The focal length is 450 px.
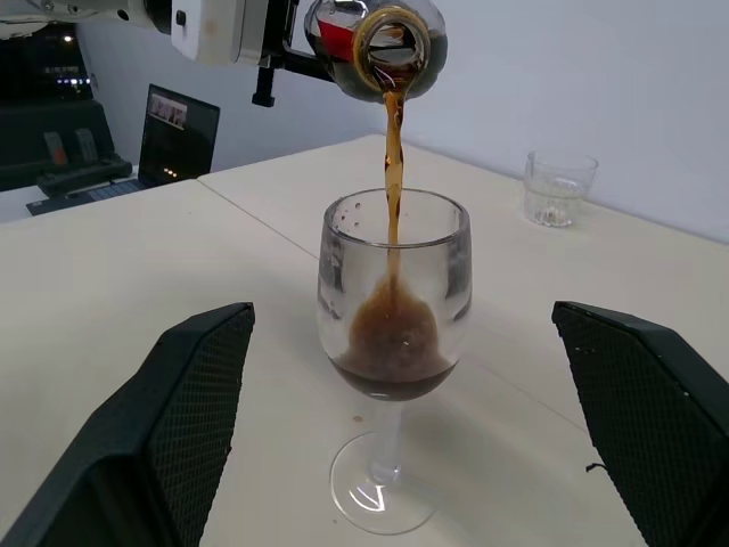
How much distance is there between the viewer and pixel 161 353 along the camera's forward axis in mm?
72

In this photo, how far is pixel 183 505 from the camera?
0.214ft

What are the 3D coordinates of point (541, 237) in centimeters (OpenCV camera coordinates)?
(21.2, -4.4, 52.7)

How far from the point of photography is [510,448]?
10.95 inches

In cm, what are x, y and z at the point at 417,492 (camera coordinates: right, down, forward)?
(3.2, 12.3, 25.2)

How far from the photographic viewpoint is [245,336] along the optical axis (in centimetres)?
9.6

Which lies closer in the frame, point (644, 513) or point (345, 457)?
point (644, 513)

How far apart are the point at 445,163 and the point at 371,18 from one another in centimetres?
60.9

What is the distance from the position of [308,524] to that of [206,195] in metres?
0.49

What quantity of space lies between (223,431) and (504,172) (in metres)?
0.70

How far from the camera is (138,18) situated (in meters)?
0.24

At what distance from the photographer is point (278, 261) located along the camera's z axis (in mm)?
462

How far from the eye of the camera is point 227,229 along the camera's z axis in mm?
527

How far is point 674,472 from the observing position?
0.06m

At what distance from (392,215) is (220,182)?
1.674 ft

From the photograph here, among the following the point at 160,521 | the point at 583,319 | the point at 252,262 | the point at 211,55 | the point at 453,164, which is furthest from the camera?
the point at 453,164

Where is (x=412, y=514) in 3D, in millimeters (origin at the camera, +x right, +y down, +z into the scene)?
(28, 129, 241)

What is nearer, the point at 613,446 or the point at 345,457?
the point at 613,446

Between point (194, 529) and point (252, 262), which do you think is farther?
point (252, 262)

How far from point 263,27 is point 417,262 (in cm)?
13.7

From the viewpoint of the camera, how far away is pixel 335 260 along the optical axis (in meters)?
0.18

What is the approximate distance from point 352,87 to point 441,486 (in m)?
0.22

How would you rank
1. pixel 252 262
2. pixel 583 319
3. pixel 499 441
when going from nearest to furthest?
pixel 583 319
pixel 499 441
pixel 252 262
